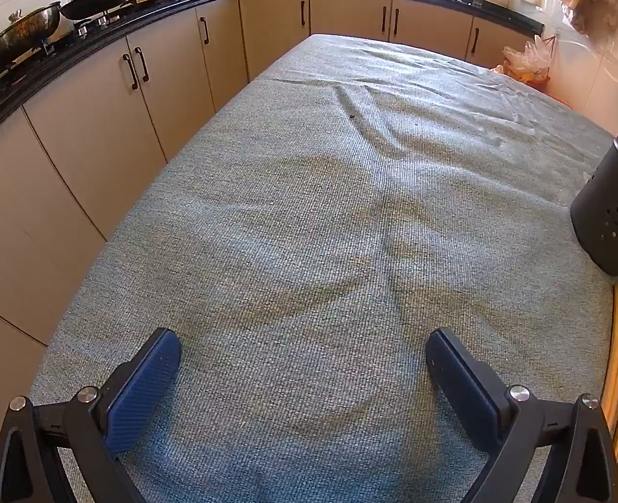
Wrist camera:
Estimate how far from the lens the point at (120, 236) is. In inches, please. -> 5.5
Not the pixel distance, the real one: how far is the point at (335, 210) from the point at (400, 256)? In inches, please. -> 1.6
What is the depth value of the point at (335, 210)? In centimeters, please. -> 15.2
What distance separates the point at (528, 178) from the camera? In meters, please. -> 0.178
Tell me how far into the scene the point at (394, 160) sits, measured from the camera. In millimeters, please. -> 178
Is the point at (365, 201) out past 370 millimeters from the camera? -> no
